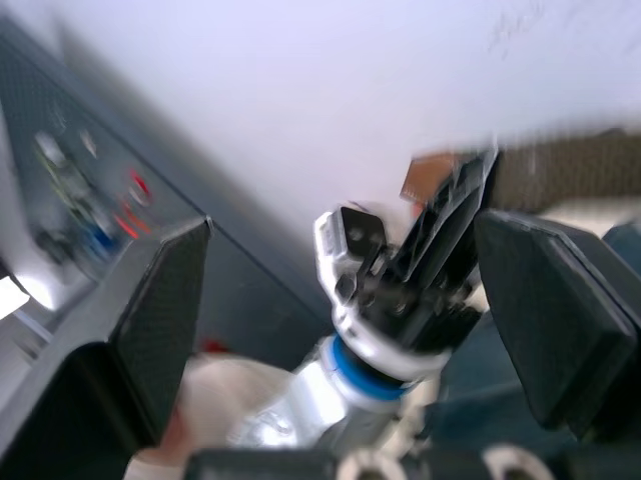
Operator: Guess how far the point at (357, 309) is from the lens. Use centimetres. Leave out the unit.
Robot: 19
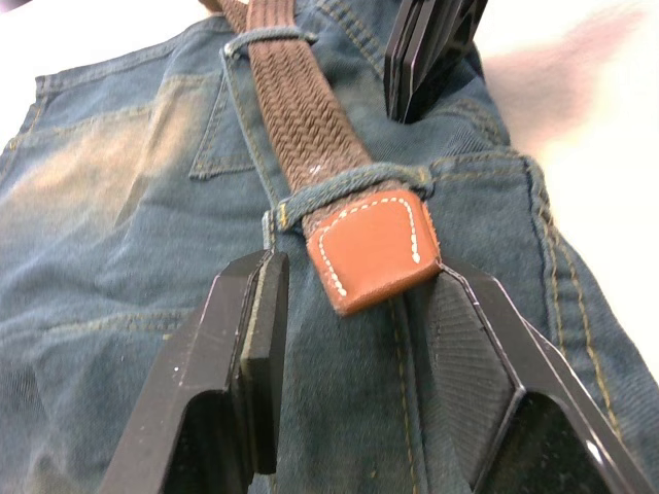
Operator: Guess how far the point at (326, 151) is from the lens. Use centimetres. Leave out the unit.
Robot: 13
